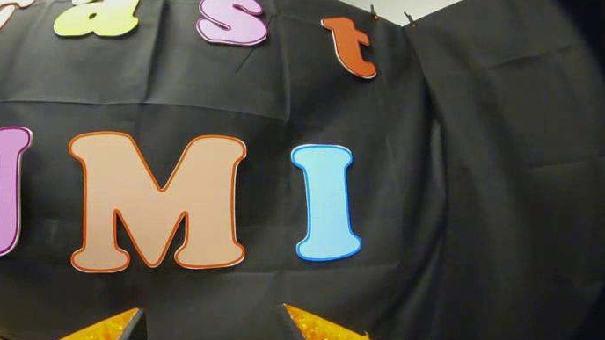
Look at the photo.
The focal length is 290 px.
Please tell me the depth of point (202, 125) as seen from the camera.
The depth is 23.2 inches.
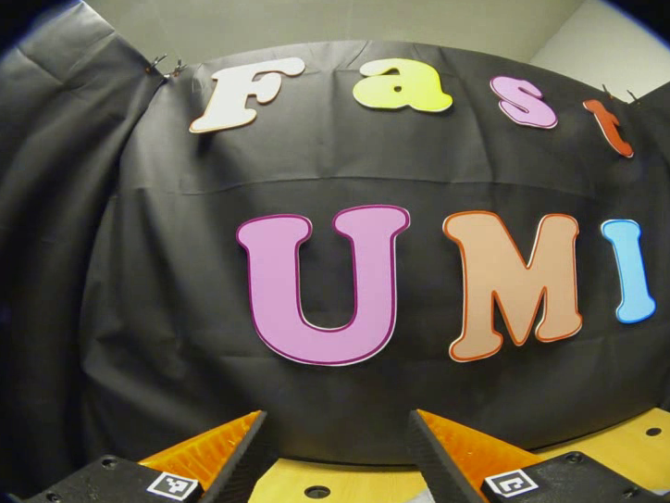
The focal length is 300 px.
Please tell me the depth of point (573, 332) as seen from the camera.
The depth is 19.6 inches.
